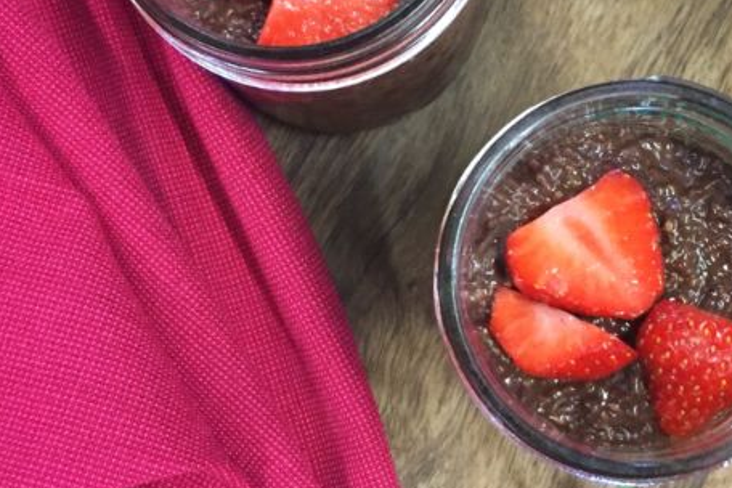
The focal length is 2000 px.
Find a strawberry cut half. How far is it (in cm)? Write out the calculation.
Position in the image: (593, 251)
Edges: (509, 273), (658, 233)
Apparent size = √((658 - 509)² + (273 - 233)²) = 154 px
True size ≈ 3.1 cm
Distance from the camera = focal length · true size / apparent size = 2000 · 3.1 / 154 = 40.3 cm
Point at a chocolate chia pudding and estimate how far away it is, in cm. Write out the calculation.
Position in the image: (694, 259)
Edges: (514, 394), (726, 159)
Apparent size = √((726 - 514)² + (394 - 159)²) = 316 px
True size ≈ 6.6 cm
Distance from the camera = focal length · true size / apparent size = 2000 · 6.6 / 316 = 41.8 cm
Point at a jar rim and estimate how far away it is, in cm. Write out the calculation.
Position in the image: (646, 105)
Edges: (633, 79), (639, 483)
Apparent size = √((639 - 633)² + (483 - 79)²) = 404 px
True size ≈ 8.2 cm
Distance from the camera = focal length · true size / apparent size = 2000 · 8.2 / 404 = 40.6 cm
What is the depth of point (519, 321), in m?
0.409
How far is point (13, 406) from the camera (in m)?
0.386
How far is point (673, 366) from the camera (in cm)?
40.4
